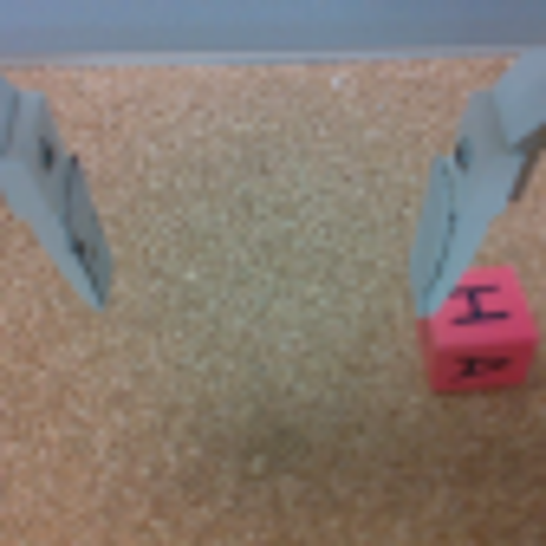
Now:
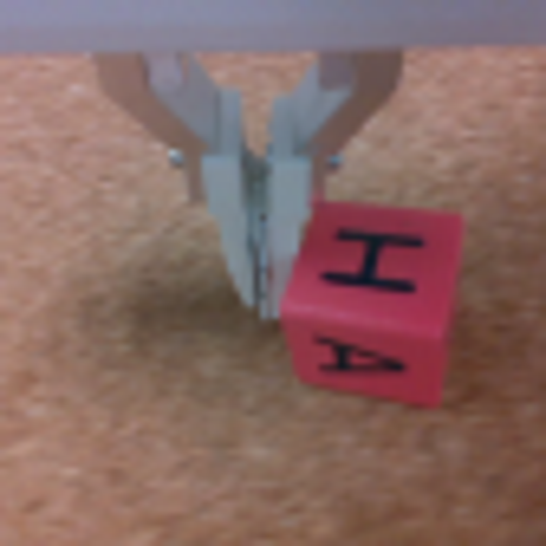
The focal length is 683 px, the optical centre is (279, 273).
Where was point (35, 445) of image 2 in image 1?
[379, 379]
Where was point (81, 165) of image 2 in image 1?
[383, 191]
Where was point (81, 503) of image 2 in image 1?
[415, 420]
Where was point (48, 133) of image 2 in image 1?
[355, 162]
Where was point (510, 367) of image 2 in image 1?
out of view
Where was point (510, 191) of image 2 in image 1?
out of view
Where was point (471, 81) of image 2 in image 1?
out of view
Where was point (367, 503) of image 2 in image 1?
out of view
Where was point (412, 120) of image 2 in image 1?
out of view
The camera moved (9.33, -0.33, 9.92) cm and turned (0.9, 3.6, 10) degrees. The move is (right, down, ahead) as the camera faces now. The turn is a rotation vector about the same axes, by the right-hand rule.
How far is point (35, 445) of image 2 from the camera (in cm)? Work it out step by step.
Match in image 1: (379, 379)
Lens distortion: small
With the camera's turn undone = (379, 379) rotated by (-0.9, -3.6, -10) degrees = (354, 374)
Parallax in x = 354 − 35 = 319 px
Pixels from centre = 354 − 279 = 75 px
Depth = (focal length × move right − pixels from centre × move ahead) ÷ parallax = (683 × 9.33 − 75 × 9.92) ÷ 319 = (6372.39 − 744) ÷ 319 = 5628.39 ÷ 319 = 17.6 cm
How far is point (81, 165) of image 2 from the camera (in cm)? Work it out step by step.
Match in image 1: (383, 191)
Lens distortion: small
With the camera's turn undone = (383, 191) rotated by (-0.9, -3.6, -10) degrees = (325, 189)
Parallax in x = 325 − 81 = 244 px
Pixels from centre = 325 − 279 = 46 px
Depth = (focal length × move right − pixels from centre × move ahead) ÷ parallax = (683 × 9.33 − 46 × 9.92) ÷ 244 = (6372.39 − 456.32) ÷ 244 = 5916.07 ÷ 244 = 24.2 cm
